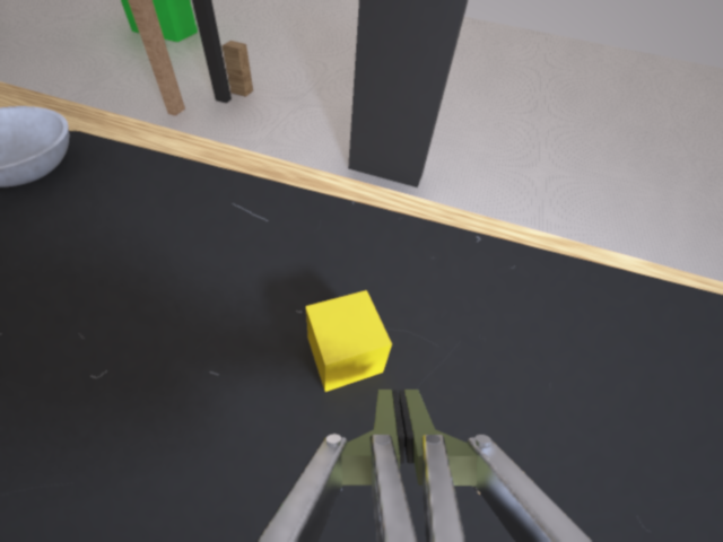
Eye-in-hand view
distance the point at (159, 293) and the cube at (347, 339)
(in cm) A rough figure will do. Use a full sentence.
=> The 3D distance between the point at (159, 293) and the cube at (347, 339) comes to 12 centimetres.
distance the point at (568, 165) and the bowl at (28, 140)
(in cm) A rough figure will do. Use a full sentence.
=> The 3D distance between the point at (568, 165) and the bowl at (28, 140) comes to 237 centimetres.
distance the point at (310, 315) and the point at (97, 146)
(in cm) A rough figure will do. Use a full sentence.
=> The 3D distance between the point at (310, 315) and the point at (97, 146) comes to 25 centimetres.
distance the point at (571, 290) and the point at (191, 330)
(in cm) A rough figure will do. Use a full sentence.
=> The 3D distance between the point at (571, 290) and the point at (191, 330) comes to 23 centimetres.
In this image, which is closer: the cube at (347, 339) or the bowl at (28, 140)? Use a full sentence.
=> Comparing the cube at (347, 339) with the bowl at (28, 140), the nearer to the camera is the cube.
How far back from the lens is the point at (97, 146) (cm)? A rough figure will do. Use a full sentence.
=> The distance from the camera to the point at (97, 146) is 28 centimetres.
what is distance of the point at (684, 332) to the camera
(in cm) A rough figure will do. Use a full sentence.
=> As far as I can tell, the point at (684, 332) is 22 centimetres from the camera.
